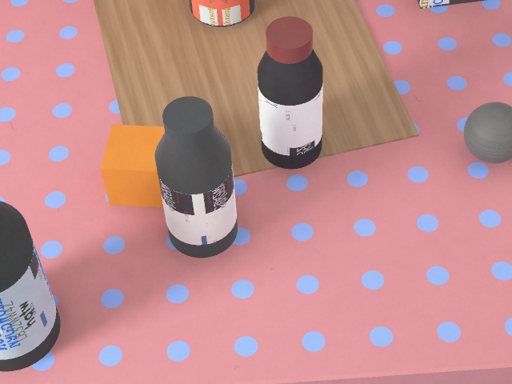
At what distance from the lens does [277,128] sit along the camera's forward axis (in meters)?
0.709

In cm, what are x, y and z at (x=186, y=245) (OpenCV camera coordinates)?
(-4.6, 3.5, 69.0)

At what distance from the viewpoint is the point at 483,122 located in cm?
71.0

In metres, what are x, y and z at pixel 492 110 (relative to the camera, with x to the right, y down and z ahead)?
(0.161, -0.056, 0.712)

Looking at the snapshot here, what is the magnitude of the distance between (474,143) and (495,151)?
16 millimetres

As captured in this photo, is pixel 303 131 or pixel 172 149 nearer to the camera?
pixel 172 149

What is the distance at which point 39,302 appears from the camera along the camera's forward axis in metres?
0.624

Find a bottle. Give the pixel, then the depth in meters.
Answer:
(196,179), 0.634 meters

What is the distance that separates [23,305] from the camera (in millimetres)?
609

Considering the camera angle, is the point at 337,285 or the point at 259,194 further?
the point at 259,194

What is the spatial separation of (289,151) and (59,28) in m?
0.239

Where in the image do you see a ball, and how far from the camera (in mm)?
(490,133), 707 mm

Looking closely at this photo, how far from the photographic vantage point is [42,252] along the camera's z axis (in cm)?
70.6

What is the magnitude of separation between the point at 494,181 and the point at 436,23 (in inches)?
6.38

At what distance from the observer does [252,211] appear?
720 mm

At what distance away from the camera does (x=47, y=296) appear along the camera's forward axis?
63.6cm

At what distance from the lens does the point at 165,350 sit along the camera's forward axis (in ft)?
2.151

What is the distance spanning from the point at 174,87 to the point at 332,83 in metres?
0.120

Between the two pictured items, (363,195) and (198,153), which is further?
(363,195)
